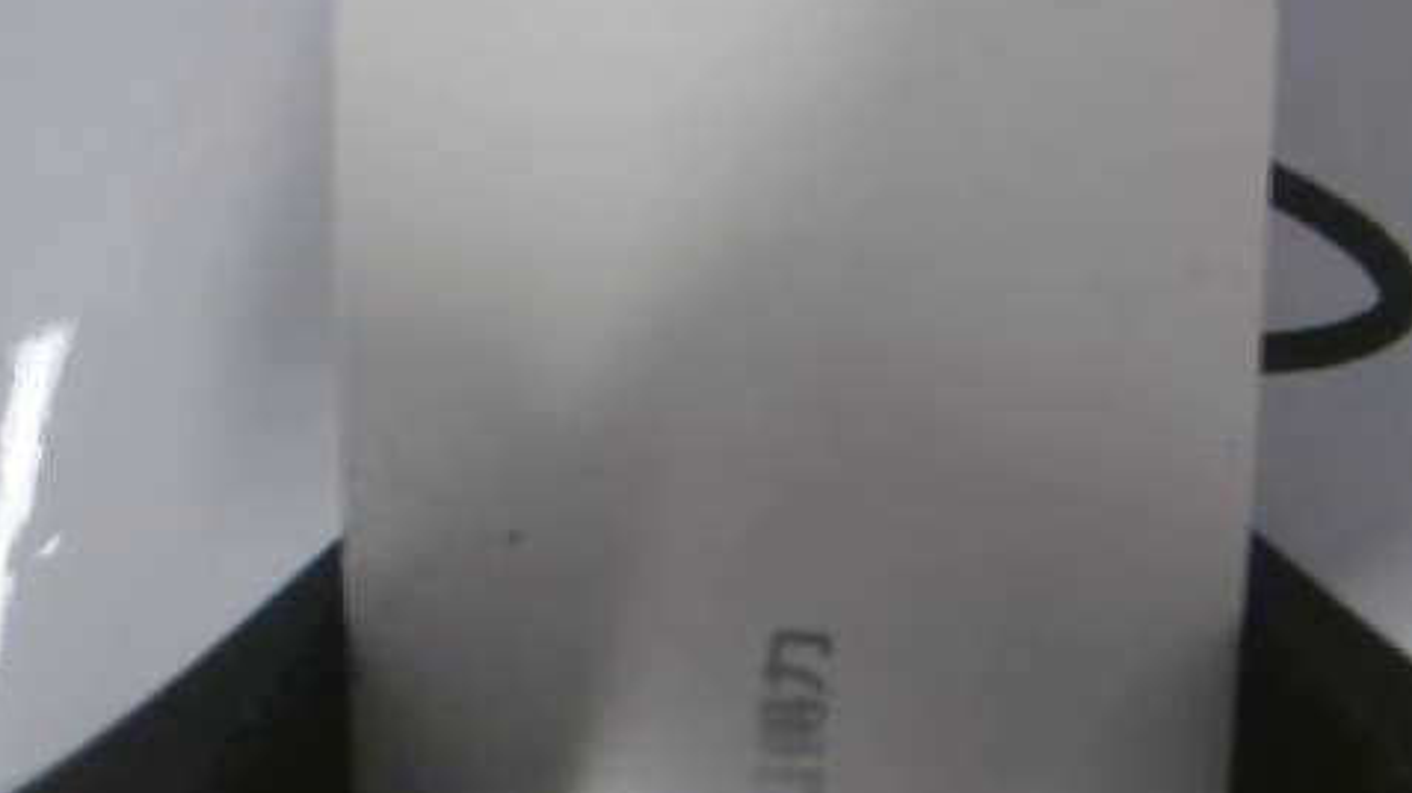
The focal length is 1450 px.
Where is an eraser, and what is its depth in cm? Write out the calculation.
Pixel: (794, 397)
Opposite edges: (344, 424), (1253, 424)
Span in pixels = 1253 - 344 = 909 px
Physical span ≈ 5.8 cm
Distance = focal length × physical span / span in pixels = 1450 × 5.8 / 909 = 9.3 cm
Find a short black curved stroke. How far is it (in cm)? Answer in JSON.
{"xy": [1401, 288], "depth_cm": 13.6}
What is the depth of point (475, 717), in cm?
9.4
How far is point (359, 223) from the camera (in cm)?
9.1
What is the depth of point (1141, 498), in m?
0.093
